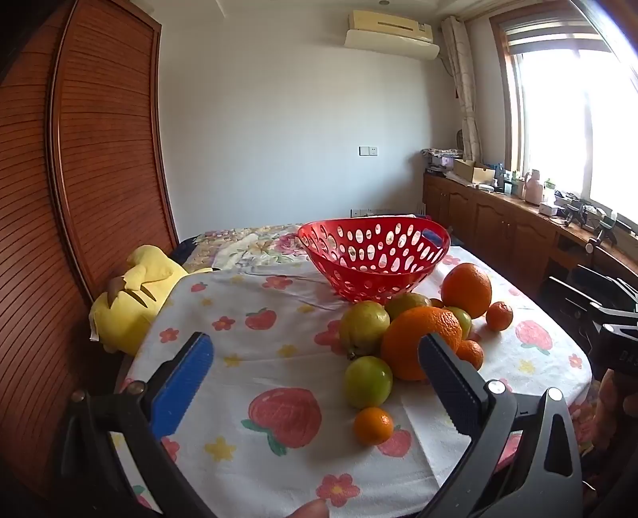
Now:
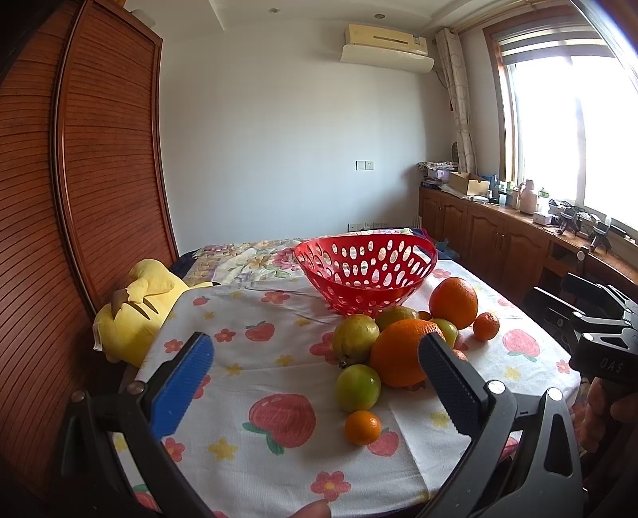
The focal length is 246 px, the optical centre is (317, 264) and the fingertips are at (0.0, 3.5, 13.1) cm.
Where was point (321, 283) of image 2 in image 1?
[327, 266]
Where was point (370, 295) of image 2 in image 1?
[378, 281]
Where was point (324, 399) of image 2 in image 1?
[331, 394]
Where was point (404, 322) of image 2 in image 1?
[418, 309]
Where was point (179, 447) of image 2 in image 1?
[173, 446]
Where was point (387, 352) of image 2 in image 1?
[399, 342]
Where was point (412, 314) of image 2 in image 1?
[425, 302]
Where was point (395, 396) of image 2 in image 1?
[408, 390]
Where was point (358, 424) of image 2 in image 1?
[368, 422]
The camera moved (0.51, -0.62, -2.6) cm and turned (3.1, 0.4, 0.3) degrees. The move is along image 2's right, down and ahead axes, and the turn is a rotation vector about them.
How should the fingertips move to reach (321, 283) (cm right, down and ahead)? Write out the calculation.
Same point in image 1: (327, 266)
Lens distortion: small
Without the rotation = (327, 266) rotated by (-3.1, -0.4, -0.3) degrees = (325, 279)
Disparity in x = 325 - 321 = 4 px, too small to triangulate
Estimated depth ≈ 34.1 cm
Right of the camera = (x - centre x) * depth / focal length = (321 - 317) * 34.1 / 246 = 0.6 cm
Down from the camera = (y - centre y) * depth / focal length = (283 - 264) * 34.1 / 246 = 2.6 cm
From the fingertips = (right, down, depth) - fingertips = (0.6, 2.6, 34.1) - (0.0, 3.5, 13.1) = (0.6, -0.9, 21.0) cm
Between the fingers? no
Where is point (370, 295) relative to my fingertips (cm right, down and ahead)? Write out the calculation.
Same point in image 1: (378, 281)
Lens distortion: small
Without the rotation = (378, 281) rotated by (-3.1, -0.4, -0.3) degrees = (377, 294)
Disparity in x = 377 - 370 = 7 px, too small to triangulate
Estimated depth ≈ 32.0 cm
Right of the camera ≈ 7.1 cm
Down from the camera ≈ 4.2 cm
From the fingertips = (right, down, depth) - fingertips = (7.1, 4.2, 32.0) - (0.0, 3.5, 13.1) = (7.1, 0.7, 18.9) cm
Between the fingers? no
